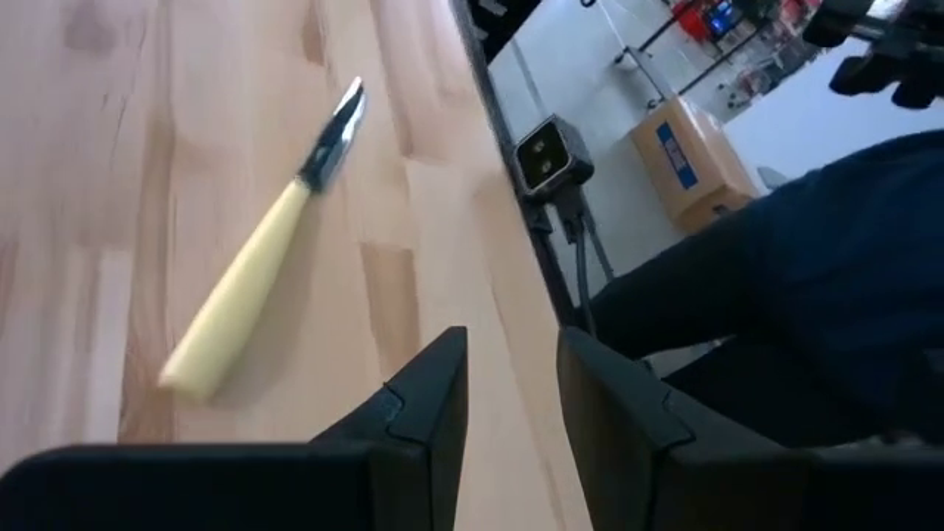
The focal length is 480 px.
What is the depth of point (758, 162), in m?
2.679
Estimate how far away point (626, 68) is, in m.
3.659
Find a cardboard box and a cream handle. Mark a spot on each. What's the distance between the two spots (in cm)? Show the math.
Cardboard box: pixel (699, 176), depth ≈ 248.9 cm
Cream handle: pixel (217, 334), depth ≈ 16.7 cm
Offset across the image ≈ 136.7 cm
Depth offset = 248.9 - 16.7 = 232.2 cm
Distance = √(offset across the image² + depth offset²) = √(136.7² + 232.2²) = 269.5 cm
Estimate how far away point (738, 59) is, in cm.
379.6
